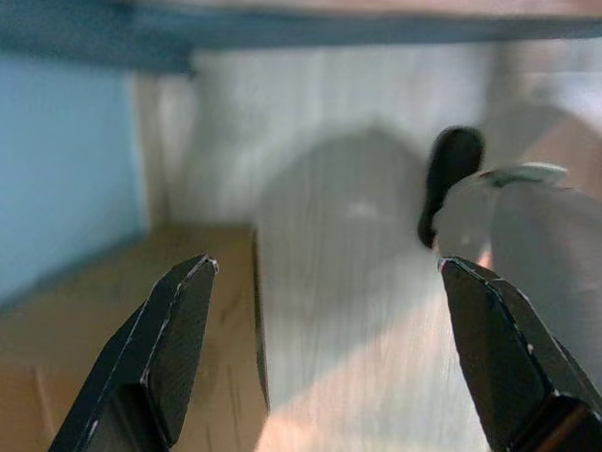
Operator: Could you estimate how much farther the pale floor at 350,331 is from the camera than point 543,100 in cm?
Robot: 17.6
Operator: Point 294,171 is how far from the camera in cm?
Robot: 70.3
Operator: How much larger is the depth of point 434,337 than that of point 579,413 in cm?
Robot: 66.4
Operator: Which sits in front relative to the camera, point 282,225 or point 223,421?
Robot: point 223,421
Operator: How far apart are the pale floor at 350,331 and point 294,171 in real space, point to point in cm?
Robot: 32.9
